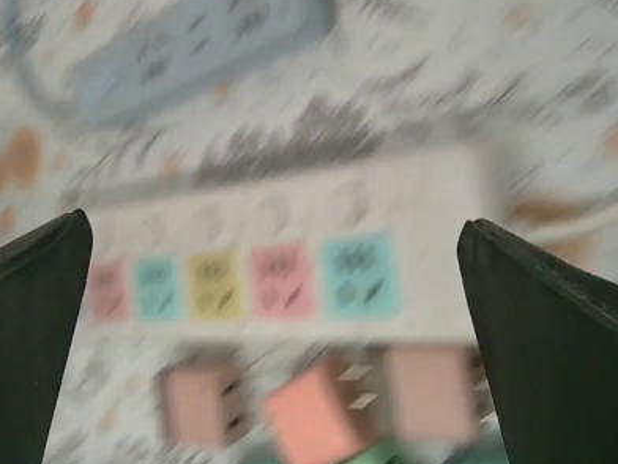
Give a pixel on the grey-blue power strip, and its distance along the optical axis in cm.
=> column 199, row 38, 32.9 centimetres
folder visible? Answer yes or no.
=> no
